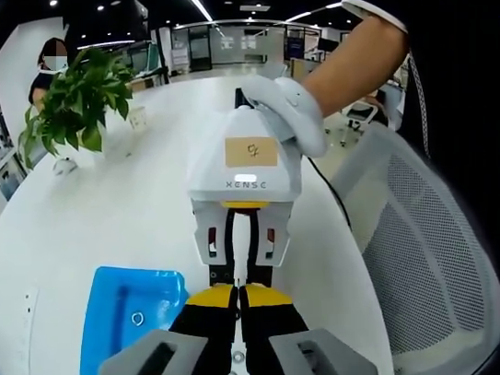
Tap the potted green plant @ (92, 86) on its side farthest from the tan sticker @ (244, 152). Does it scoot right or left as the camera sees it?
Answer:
right
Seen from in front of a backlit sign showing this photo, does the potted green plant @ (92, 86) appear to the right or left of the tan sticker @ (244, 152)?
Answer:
left
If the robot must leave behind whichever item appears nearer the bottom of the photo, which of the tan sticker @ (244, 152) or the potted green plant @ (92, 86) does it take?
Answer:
the potted green plant
